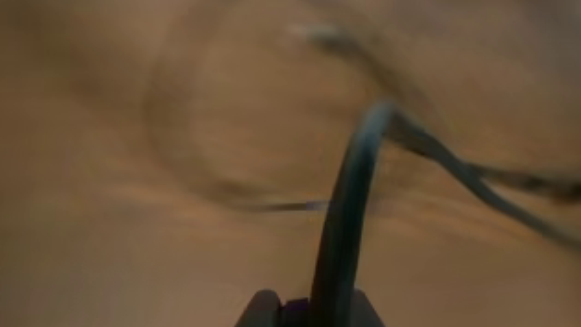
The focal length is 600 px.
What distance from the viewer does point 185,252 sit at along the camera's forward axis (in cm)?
40.8

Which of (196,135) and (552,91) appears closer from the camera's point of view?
(196,135)

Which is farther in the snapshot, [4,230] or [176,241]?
[176,241]

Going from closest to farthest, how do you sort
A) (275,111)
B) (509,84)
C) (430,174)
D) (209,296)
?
1. (209,296)
2. (275,111)
3. (430,174)
4. (509,84)

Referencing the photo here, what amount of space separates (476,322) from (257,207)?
22.2cm

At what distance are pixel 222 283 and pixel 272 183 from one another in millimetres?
83

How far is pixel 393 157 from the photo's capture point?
0.521 m

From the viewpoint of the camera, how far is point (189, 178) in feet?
1.389

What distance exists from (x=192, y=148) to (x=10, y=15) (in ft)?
0.487

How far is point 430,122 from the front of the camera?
555mm

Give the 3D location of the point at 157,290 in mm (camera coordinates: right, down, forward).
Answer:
(-84, 80, 392)

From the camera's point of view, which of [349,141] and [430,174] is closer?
[349,141]

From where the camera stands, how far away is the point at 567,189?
2.067ft

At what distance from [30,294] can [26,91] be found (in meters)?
0.125

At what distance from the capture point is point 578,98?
690 millimetres

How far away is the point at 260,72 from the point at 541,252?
32.8cm

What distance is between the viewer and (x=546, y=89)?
66.3cm

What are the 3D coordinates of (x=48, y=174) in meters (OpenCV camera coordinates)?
(-0.150, 0.006, 0.378)

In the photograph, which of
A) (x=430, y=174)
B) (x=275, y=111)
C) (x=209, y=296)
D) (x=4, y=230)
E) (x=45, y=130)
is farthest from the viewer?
(x=430, y=174)

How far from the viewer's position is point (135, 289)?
1.265 ft

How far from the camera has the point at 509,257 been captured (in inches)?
21.97

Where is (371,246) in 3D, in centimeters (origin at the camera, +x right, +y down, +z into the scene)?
(6.5, 6.5, 48.4)

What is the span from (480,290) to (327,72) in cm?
23.2
